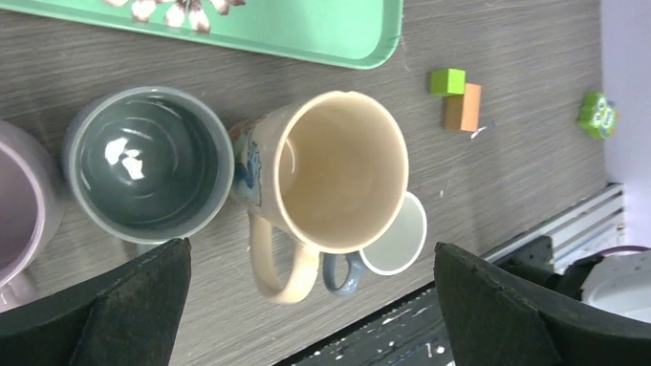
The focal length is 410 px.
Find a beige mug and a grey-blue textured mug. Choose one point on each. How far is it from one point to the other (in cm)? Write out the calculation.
Beige mug: pixel (319, 184), depth ≈ 33.0 cm
Grey-blue textured mug: pixel (393, 251), depth ≈ 34.4 cm
Offset in the image plane ≈ 8.2 cm
Depth offset = 34.4 - 33.0 = 1.4 cm
Straight-line distance = sqrt(offset in the image plane^2 + depth offset^2) = sqrt(8.2^2 + 1.4^2) = 8.3 cm
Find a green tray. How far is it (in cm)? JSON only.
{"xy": [319, 14], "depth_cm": 36.4}
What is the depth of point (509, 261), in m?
0.534
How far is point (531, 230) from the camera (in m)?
0.569
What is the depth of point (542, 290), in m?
0.096
